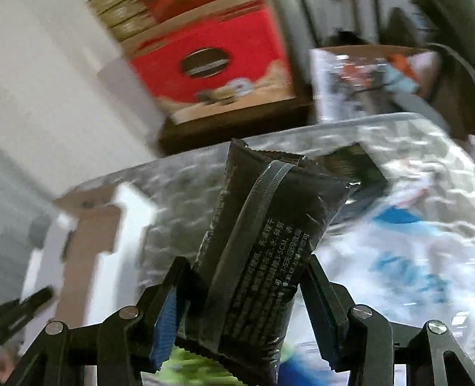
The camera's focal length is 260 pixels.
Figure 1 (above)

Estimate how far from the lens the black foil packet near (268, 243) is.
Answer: 9.5 centimeters.
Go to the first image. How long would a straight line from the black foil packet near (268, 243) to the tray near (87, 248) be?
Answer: 32.4 centimeters.
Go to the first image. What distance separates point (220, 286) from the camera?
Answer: 9.8 centimeters.
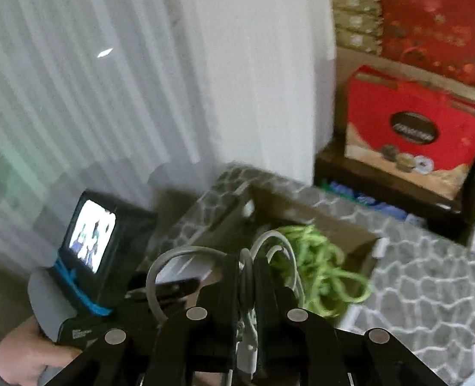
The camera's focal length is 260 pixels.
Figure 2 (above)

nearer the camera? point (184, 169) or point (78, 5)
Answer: Point (78, 5).
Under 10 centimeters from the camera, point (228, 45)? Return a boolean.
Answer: False
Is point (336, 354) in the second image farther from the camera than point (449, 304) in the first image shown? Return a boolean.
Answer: False
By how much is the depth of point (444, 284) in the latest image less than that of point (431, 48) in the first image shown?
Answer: 22.0 centimeters.
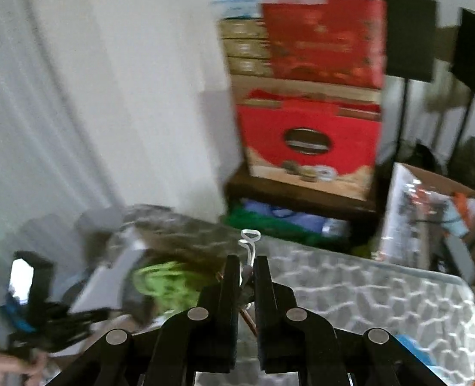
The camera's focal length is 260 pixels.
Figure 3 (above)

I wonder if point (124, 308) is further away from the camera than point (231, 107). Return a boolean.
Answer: False
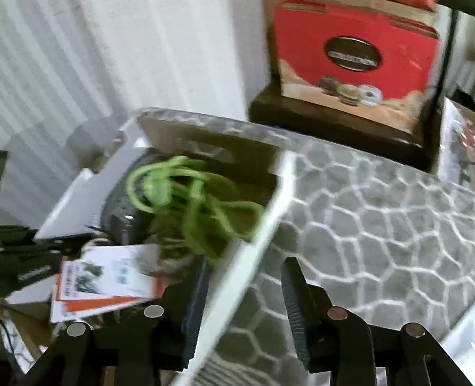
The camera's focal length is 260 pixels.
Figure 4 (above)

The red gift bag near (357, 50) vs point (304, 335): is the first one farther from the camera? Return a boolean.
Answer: True
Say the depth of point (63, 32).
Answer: 26.0 centimeters.
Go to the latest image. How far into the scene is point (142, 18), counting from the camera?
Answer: 29.8 centimeters.
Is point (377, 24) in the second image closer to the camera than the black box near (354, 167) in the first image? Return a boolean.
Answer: False
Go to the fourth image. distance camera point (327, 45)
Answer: 43.2 centimeters.
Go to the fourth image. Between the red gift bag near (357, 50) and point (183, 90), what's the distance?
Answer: 33.4 centimeters.
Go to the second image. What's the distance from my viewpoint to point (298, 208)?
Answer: 29.3 centimeters.
